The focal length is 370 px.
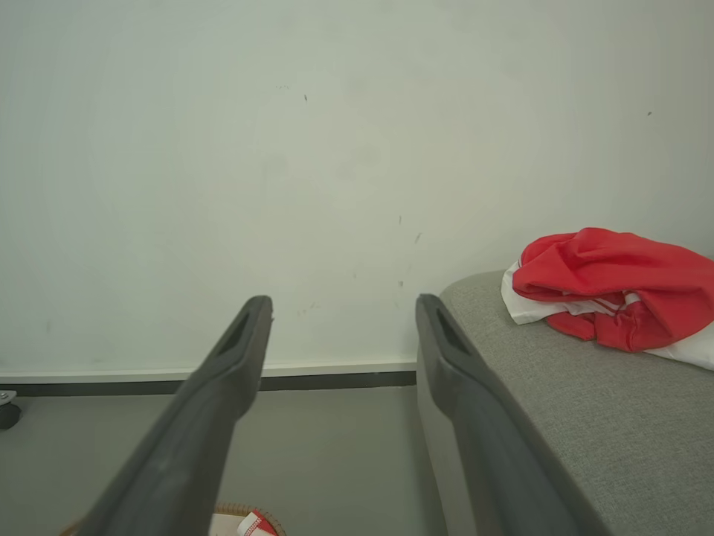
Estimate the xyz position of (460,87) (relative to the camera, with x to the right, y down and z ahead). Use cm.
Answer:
(16.0, -27.9, 57.6)

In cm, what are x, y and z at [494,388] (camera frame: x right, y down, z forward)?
(2.9, 2.5, 7.4)

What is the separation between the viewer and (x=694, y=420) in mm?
251

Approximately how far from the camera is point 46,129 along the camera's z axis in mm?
602

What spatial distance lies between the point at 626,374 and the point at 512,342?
0.107 meters

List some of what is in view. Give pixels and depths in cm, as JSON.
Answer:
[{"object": "seat", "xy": [625, 447], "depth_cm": 24.9}, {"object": "garment", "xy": [612, 293], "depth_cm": 34.4}]

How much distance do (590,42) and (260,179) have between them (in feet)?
1.819

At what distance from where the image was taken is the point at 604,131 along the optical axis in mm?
593

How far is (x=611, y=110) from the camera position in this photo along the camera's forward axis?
58.0cm

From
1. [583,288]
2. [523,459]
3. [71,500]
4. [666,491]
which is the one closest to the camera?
[523,459]

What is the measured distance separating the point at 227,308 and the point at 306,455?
327 millimetres

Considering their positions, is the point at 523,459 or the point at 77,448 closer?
the point at 523,459

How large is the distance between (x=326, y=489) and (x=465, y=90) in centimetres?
69.0

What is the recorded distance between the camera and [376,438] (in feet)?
2.188

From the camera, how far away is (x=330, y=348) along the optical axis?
759mm

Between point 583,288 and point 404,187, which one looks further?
point 404,187

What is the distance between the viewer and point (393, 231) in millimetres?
663

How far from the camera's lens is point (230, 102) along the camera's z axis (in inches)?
23.22
